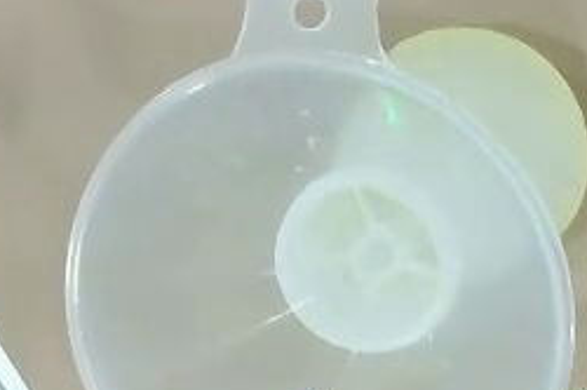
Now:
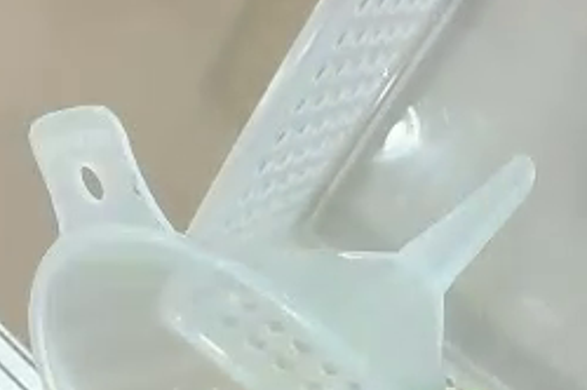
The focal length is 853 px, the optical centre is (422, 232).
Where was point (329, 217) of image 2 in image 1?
out of view
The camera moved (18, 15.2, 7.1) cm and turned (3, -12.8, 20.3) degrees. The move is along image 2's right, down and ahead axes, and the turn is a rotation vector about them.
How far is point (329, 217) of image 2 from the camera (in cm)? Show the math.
In image 1: out of view, so can't triangulate
Depth by eye ~ 32.6 cm
